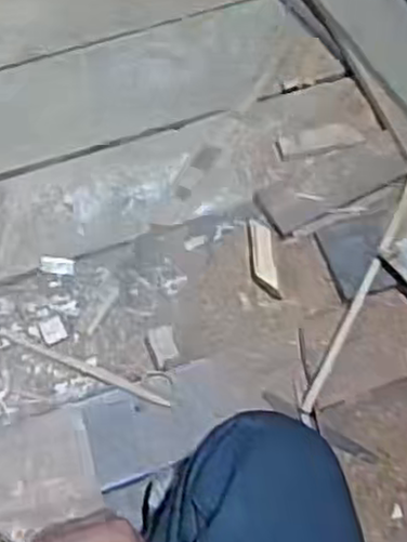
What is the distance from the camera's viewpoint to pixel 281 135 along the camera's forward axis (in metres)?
1.09

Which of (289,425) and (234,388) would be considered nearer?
(289,425)

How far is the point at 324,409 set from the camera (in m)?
0.94

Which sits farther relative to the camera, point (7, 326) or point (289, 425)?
point (7, 326)

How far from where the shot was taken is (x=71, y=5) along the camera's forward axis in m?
1.15

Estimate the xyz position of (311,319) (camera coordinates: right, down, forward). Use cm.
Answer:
(13.0, 5.7, 97.3)

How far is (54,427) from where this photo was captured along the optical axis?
34.09 inches

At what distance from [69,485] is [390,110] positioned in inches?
25.62

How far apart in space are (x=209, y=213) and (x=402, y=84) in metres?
0.33

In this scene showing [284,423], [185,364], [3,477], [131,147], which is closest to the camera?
[284,423]

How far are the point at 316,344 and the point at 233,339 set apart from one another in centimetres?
10.0

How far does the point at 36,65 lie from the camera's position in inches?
43.49

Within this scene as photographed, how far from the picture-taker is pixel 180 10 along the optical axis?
115.5 cm

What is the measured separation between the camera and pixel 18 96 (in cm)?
108.8

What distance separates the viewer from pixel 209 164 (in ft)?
3.48

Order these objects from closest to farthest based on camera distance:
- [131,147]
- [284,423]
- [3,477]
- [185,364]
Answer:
[284,423] → [3,477] → [185,364] → [131,147]

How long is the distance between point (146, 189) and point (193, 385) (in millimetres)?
276

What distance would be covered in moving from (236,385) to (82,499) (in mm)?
230

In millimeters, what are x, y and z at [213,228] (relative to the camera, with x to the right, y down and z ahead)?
(13, -56, 1026)

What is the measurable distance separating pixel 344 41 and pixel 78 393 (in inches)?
25.46

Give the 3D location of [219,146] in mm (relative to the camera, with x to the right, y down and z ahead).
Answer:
(22, -174, 1074)

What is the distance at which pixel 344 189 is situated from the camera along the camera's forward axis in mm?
1043

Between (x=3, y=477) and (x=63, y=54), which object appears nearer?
(x=3, y=477)
